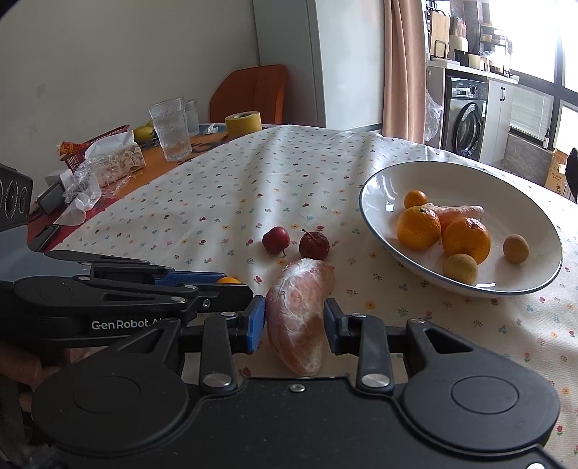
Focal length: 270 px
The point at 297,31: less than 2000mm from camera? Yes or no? Yes
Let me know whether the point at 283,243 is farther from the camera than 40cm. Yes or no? No
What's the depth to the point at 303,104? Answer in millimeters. 1027mm
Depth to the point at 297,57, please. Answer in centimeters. 92.6cm
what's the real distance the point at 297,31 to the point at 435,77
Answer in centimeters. 84.8cm
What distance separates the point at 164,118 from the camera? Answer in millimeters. 444mm
